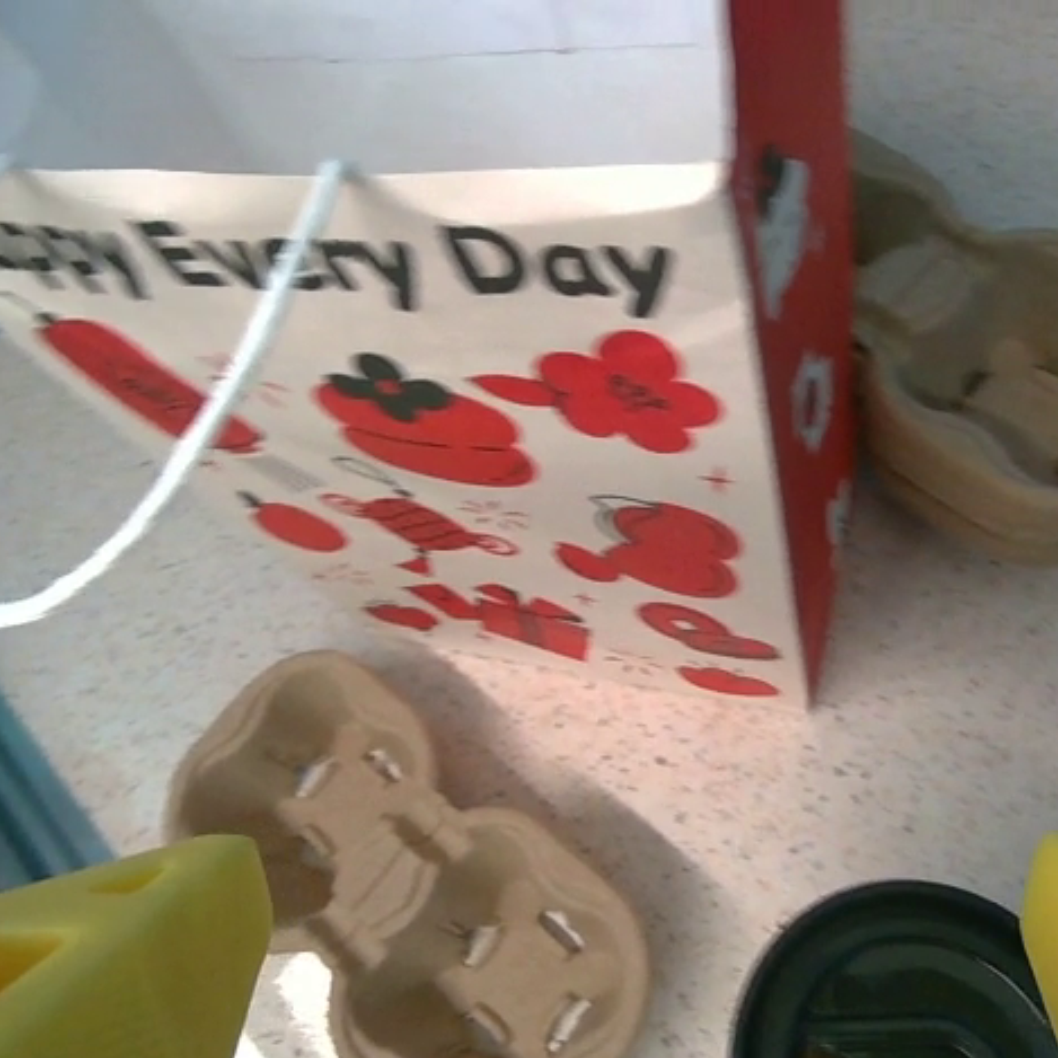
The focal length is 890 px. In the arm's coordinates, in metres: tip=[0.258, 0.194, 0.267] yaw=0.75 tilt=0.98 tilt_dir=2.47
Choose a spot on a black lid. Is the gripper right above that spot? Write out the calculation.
Black lid: pixel (898, 1002)
Spot straight below the gripper: (769, 963)
Gap right in the picture ≈ 0.029 m
Gap up in the picture ≈ -0.009 m
Picture right, in the arm's axes = (cos(yaw), sin(yaw)) = (cos(0.75), sin(0.75)) = (0.732, 0.682)
Picture up, in the arm's axes = (-sin(yaw), cos(yaw)) = (-0.682, 0.732)
Move = gap right * picture right + gap up * picture up = 0.029 * (0.732, 0.682) + (-0.009) * (-0.682, 0.732) = (0.027, 0.013) m
New position = tip + move = (0.258, 0.194) + (0.027, 0.013) = (0.285, 0.207) m
Distance to move = sqrt(0.027^2 + 0.013^2) = 0.030 m
Lined up (within 0.02 m)? 0.030 >= 0.02, so no
